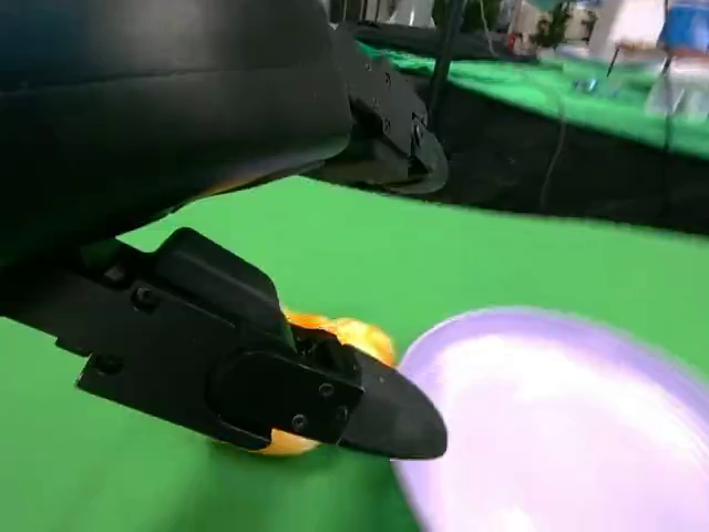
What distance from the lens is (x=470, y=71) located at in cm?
82.0

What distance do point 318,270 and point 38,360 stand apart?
0.198m

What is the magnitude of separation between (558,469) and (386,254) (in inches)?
9.10

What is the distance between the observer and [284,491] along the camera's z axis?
199 millimetres

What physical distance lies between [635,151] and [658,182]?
7.8 centimetres

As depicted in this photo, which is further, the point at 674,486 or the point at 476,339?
the point at 476,339

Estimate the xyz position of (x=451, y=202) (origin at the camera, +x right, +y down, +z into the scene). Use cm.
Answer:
(18.6, -13.4, 89.3)

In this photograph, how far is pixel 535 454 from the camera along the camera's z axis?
0.745 feet

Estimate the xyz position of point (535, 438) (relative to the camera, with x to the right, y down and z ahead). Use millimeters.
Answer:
(95, 93, 236)

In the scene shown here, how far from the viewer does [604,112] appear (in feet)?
2.496

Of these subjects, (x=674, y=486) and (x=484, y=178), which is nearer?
(x=674, y=486)

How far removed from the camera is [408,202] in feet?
1.714

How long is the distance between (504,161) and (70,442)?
0.808m

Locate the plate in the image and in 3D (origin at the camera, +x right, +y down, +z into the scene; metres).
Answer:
(554, 411), at (0.114, 0.085, 0.254)

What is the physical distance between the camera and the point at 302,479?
204mm

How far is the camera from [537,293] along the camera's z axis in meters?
0.373

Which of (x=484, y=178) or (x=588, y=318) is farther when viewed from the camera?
(x=484, y=178)

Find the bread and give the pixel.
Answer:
[346, 336]

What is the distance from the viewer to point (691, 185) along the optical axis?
31.16 inches
